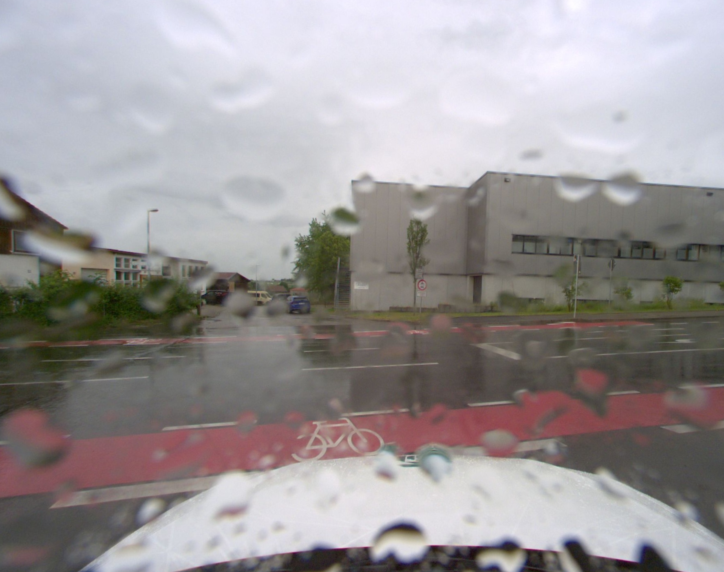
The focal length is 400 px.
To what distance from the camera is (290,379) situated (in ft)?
24.5

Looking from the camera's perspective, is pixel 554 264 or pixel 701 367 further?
pixel 554 264

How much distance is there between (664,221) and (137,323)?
120 ft

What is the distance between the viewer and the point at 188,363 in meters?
25.3

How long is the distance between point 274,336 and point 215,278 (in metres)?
46.6

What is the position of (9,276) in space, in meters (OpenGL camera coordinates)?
(-21.70, 0.52, -27.66)

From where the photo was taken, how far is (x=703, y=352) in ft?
31.3

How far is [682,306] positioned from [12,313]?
36876mm

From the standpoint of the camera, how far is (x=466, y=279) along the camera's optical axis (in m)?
33.9

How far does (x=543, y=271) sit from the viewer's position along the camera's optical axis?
2871 centimetres

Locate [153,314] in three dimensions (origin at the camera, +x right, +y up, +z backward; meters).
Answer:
(-11.34, -1.61, -23.50)

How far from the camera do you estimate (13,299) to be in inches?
731

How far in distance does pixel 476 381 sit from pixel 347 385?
2325 millimetres

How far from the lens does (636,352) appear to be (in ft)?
31.8

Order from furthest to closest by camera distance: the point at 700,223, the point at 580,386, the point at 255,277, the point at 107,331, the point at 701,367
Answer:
the point at 255,277 > the point at 700,223 > the point at 107,331 > the point at 701,367 > the point at 580,386

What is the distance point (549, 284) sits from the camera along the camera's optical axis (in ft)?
94.8

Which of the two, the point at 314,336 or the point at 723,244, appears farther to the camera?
the point at 723,244

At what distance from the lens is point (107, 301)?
69.6 feet

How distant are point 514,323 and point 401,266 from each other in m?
16.1

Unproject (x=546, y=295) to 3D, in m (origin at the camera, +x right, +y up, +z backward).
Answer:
(14.30, -0.71, -28.92)

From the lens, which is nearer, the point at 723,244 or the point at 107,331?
the point at 107,331

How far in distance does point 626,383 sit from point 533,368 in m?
1.84

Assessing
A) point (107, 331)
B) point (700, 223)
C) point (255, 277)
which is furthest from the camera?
point (255, 277)
